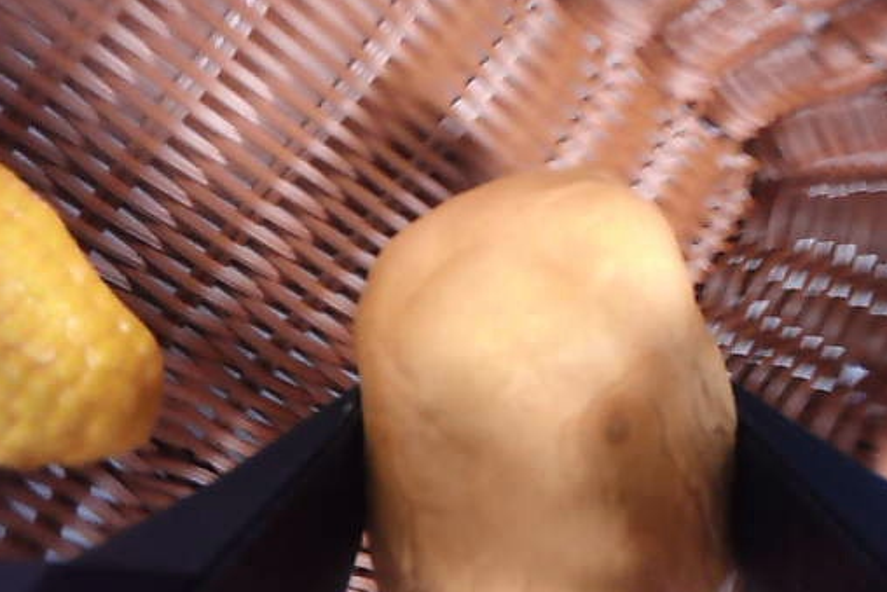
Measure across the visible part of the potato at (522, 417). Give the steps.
Physical size ≈ 5.8 cm
Edges: (364, 417), (735, 417)
Size in pixels = 735 - 364 = 371 px
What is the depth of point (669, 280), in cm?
12.1
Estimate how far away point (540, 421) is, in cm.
10.9
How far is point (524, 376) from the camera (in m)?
0.11
